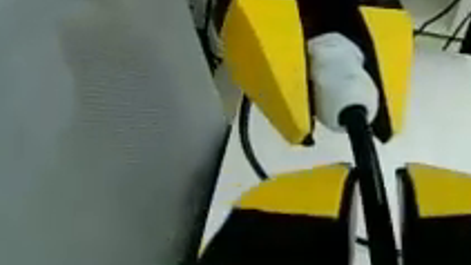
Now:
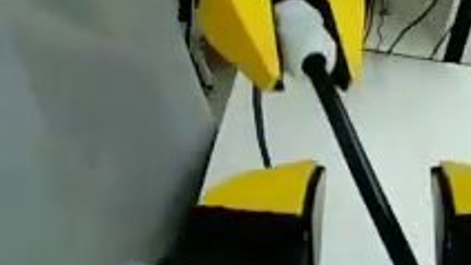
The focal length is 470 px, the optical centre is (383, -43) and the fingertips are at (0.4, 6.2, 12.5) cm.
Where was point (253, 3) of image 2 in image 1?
[282, 39]
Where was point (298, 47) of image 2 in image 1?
[334, 95]
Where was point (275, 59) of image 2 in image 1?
[305, 105]
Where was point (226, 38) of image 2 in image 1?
[247, 75]
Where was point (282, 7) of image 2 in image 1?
[317, 45]
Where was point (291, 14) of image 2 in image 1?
[328, 55]
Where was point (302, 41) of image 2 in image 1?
[340, 88]
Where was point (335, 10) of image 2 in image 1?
[379, 45]
